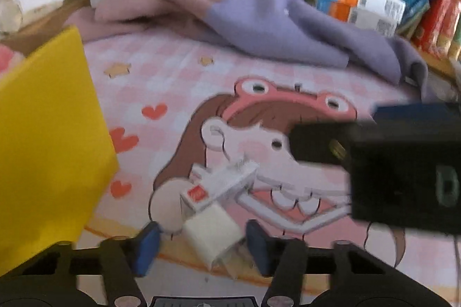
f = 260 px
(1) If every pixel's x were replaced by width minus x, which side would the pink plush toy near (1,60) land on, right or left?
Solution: Right.
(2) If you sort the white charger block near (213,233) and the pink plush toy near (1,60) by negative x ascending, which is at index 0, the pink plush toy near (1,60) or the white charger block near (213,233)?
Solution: The white charger block.
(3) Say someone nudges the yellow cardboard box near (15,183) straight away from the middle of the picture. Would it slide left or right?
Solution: Left.
